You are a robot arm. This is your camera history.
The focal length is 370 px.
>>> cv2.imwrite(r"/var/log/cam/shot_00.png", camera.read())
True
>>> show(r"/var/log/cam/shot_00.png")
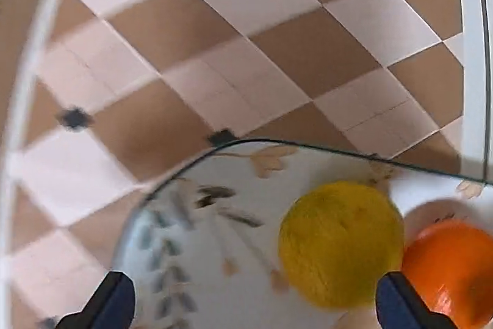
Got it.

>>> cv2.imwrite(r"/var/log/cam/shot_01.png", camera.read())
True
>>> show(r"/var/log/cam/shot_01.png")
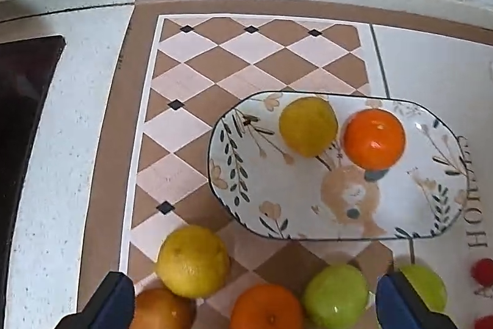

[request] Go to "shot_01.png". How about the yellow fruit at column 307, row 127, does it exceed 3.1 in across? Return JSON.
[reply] {"result": false}
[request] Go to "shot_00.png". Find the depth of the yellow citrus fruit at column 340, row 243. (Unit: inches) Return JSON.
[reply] {"result_in": 5.5}
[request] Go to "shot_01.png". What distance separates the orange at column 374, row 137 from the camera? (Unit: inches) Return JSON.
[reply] {"result_in": 13.6}
